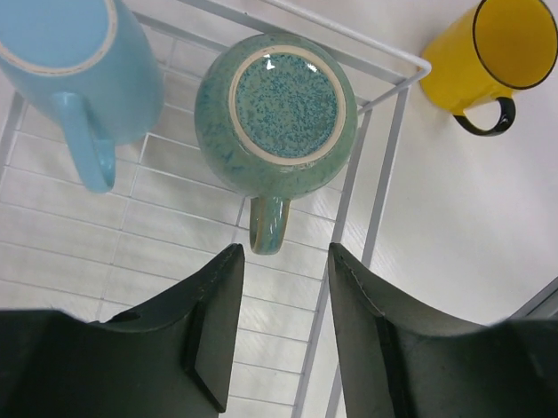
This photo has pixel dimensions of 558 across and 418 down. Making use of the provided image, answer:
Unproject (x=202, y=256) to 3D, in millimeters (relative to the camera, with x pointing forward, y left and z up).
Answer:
(315, 69, -43)

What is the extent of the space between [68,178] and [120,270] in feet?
0.291

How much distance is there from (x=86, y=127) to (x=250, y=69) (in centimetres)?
9.5

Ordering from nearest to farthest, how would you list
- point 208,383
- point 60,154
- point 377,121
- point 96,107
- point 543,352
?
point 543,352
point 208,383
point 96,107
point 60,154
point 377,121

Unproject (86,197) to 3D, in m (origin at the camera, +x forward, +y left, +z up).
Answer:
(0.295, 0.164, 0.010)

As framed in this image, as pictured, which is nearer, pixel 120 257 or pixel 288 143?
pixel 288 143

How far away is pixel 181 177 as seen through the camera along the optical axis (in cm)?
30.9

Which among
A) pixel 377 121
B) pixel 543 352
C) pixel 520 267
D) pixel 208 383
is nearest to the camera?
pixel 543 352

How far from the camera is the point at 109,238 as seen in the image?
299mm

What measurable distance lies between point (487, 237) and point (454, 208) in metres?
0.053

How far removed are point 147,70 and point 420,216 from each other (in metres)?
0.293

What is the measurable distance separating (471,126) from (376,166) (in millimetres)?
99

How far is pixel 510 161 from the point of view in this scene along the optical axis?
0.386 metres

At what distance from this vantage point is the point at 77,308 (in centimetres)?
29.3

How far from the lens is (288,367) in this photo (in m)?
0.330

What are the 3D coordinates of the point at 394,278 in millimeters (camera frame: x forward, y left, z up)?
(354, -118, -71)

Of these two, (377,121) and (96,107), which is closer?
(96,107)

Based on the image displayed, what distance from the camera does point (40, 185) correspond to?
288mm

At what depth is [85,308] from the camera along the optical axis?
0.295m

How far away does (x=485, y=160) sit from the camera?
37.9 cm

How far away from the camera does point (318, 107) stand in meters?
0.205

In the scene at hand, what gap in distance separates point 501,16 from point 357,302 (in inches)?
13.98
